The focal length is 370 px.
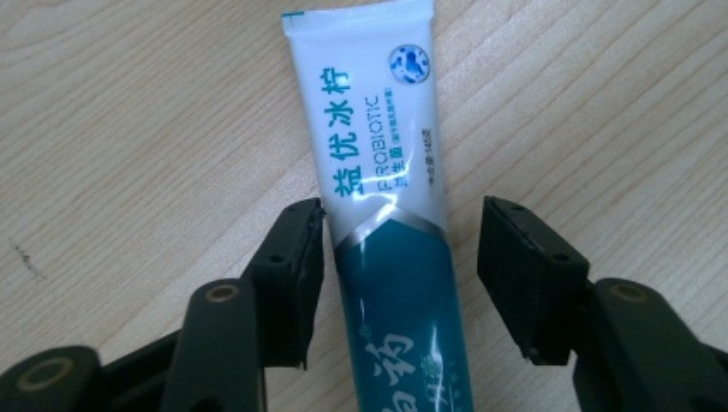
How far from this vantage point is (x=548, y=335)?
7.3 cm

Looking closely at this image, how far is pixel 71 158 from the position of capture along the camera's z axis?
130 millimetres

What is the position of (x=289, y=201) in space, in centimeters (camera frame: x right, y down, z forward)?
(-2.5, -0.2, 12.4)

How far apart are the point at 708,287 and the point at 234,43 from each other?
169 mm

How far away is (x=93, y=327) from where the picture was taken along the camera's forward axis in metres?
0.131

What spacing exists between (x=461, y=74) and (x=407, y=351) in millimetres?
85

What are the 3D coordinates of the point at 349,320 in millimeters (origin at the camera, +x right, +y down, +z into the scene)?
(-4, 32, 103)

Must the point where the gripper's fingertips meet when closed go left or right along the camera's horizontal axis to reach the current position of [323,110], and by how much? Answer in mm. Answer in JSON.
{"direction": "left", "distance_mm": 21}

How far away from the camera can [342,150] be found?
10.5 cm

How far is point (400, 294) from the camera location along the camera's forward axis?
0.100 m

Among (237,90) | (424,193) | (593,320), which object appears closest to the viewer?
(593,320)

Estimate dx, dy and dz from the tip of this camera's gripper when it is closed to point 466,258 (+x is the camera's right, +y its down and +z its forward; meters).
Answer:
(0.023, 0.009, 0.006)

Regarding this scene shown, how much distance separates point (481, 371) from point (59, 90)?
0.173 m

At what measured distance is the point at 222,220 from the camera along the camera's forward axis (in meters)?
0.126

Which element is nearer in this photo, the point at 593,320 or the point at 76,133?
the point at 593,320

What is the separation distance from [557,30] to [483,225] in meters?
0.070

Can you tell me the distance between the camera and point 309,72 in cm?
10.9

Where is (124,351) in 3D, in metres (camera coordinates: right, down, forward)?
(-0.084, 0.051, 0.130)

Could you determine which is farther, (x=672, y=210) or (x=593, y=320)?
(x=672, y=210)

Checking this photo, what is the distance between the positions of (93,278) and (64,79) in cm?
7.1

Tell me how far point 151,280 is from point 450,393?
0.341ft

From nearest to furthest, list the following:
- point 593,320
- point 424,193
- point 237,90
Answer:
point 593,320
point 424,193
point 237,90

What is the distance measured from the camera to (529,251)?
0.073 metres

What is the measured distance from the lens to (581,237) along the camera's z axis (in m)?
0.116

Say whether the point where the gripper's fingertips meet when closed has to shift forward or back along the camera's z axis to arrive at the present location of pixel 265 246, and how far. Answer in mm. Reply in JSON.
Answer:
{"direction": "back", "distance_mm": 37}

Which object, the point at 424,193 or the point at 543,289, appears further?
the point at 424,193

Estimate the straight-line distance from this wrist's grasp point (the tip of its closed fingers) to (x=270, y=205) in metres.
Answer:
0.043
